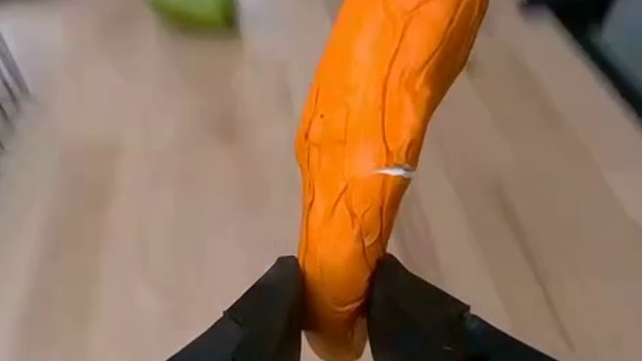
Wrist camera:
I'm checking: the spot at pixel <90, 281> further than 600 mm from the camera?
no
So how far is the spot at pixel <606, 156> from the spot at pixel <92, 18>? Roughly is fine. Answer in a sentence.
The spot at pixel <606, 156> and the spot at pixel <92, 18> sit about 476 mm from each other.
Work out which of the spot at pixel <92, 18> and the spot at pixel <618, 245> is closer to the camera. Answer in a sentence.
Depth-wise, of the spot at pixel <92, 18> and the spot at pixel <618, 245>, the nearer is the spot at pixel <618, 245>.
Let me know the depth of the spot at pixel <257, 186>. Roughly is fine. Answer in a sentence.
The spot at pixel <257, 186> is at a depth of 306 mm.
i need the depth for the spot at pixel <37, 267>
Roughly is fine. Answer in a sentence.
The distance from the camera to the spot at pixel <37, 267> is 276 mm.
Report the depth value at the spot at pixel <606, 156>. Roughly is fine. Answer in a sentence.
The spot at pixel <606, 156> appears at a camera distance of 301 mm.
